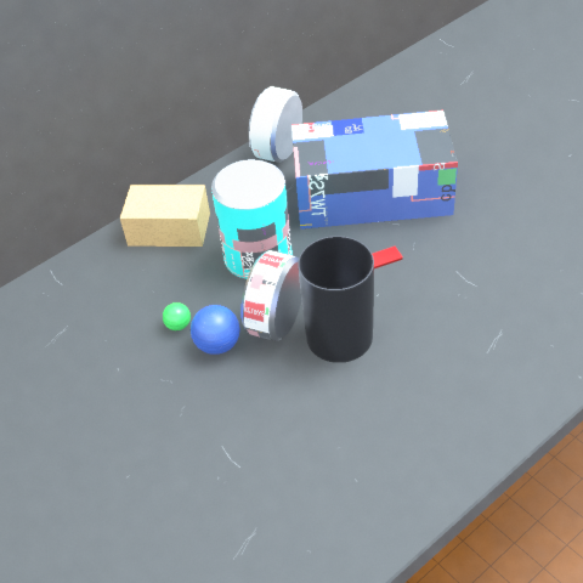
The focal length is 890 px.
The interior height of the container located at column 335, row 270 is 10.1 cm.
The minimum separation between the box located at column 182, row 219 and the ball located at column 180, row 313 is 10.0 cm.
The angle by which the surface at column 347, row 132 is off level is 0 degrees.
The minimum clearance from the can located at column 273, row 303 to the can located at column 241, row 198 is 2.0 cm.
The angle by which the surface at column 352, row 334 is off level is 89 degrees.
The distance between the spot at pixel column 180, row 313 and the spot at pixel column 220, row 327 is 5.9 cm.
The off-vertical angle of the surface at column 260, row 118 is 45 degrees.
